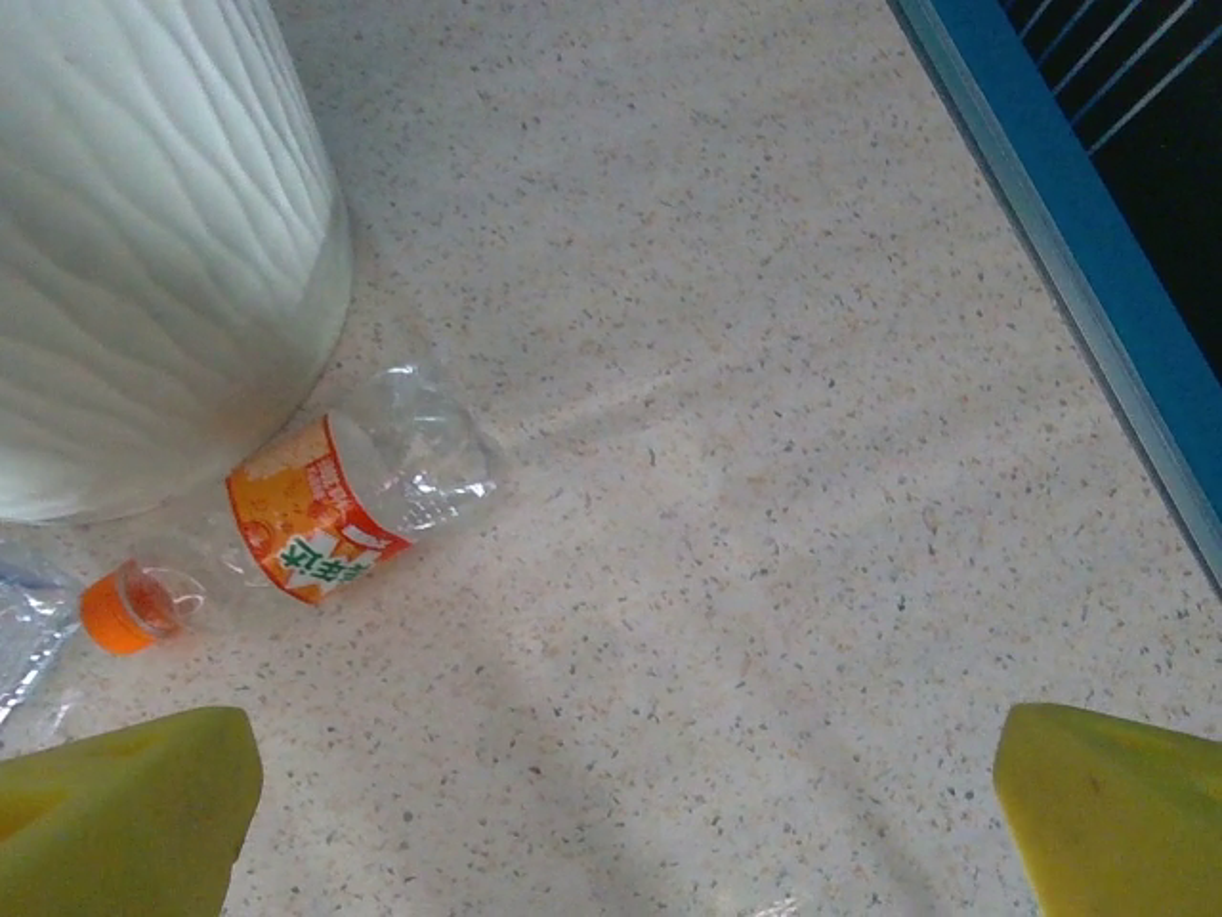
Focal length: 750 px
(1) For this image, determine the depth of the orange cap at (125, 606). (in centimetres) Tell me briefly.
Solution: The orange cap at (125, 606) has a depth from the camera of 26.1 cm.
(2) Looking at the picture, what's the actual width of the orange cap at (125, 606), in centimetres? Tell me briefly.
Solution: The physical width of the orange cap at (125, 606) comes out to 3.0 cm.
